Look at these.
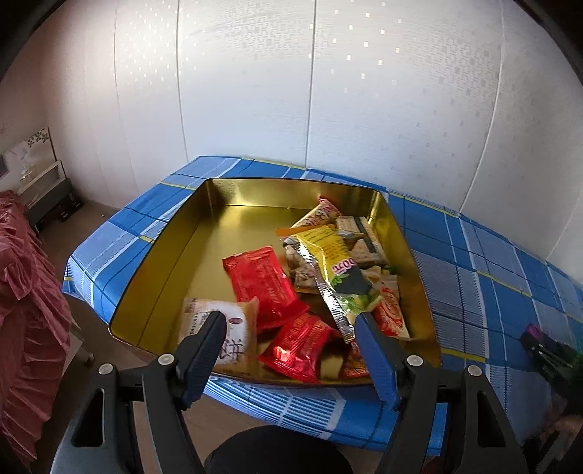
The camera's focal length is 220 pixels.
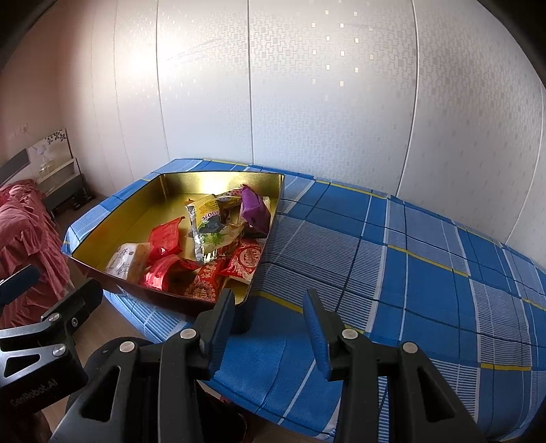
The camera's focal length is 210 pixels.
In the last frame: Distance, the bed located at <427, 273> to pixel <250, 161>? 51.5 cm
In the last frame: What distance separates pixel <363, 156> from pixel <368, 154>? 1.3 cm
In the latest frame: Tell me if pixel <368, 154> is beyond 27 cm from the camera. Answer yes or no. Yes
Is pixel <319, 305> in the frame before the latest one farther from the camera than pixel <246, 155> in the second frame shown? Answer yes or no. No
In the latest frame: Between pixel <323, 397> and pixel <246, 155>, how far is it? 57.9 cm
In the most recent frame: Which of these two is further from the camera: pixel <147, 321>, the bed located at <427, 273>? The bed located at <427, 273>
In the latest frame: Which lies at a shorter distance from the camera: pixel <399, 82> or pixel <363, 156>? Pixel <399, 82>
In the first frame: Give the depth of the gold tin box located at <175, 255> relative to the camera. 26.0 cm
